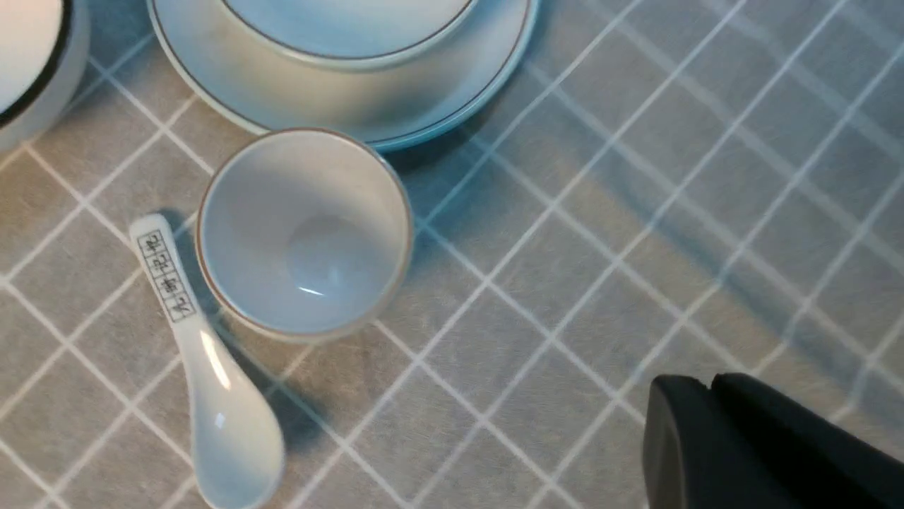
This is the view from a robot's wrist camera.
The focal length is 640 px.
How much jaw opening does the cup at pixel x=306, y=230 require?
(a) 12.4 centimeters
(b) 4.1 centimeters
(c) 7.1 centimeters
(c)
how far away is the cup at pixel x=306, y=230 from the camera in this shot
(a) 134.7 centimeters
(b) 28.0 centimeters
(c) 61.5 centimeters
(b)
